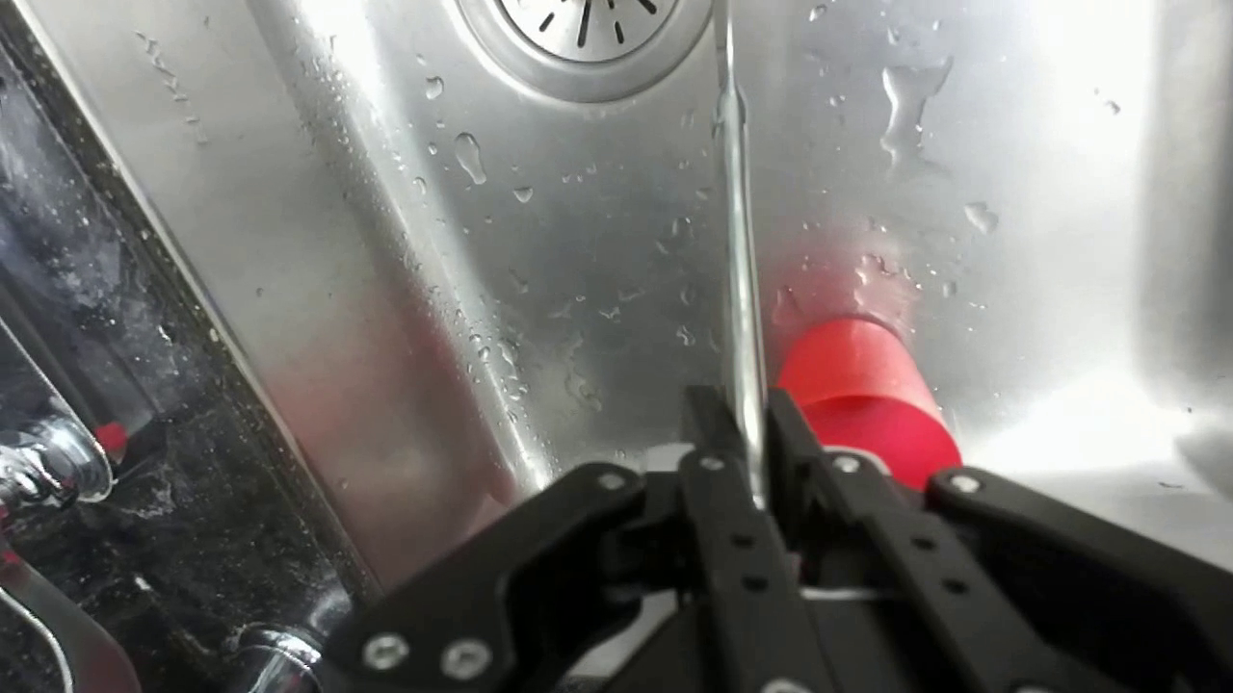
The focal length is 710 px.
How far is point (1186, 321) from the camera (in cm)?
29.5
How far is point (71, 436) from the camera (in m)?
0.240
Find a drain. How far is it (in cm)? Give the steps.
Location: (589, 51)
Endpoints: (485, 51), (690, 51)
Span in the image = 690 - 485 = 205 px
Real span ≈ 8.9 cm
Distance from the camera = focal length * real span / span in the image = 710 * 8.9 / 205 = 30.8 cm
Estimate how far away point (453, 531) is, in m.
0.360
